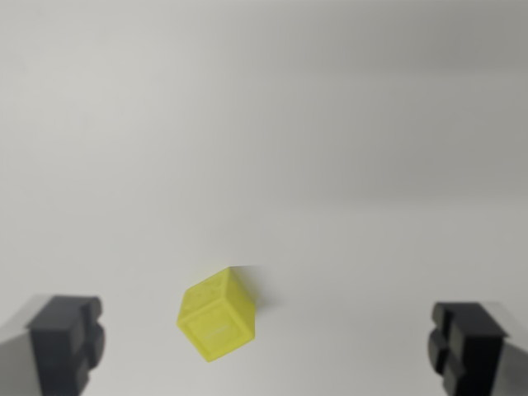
To grasp the cube, the gripper must open about 0.073 metres.
The camera depth at the cube is 0.387 metres.
